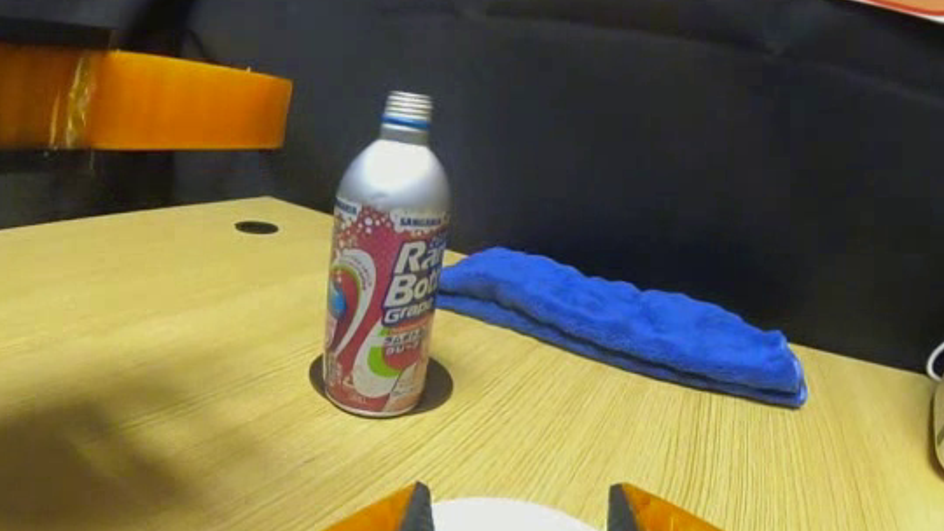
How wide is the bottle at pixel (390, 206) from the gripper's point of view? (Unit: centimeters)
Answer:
I'd estimate 6.1 centimeters.
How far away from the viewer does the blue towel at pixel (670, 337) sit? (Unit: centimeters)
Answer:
Looks like 46.1 centimeters.
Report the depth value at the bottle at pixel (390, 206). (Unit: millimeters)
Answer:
270 millimeters, roughly.
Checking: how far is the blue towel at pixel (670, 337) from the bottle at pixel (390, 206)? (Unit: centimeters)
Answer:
Best guess: 29.4 centimeters.
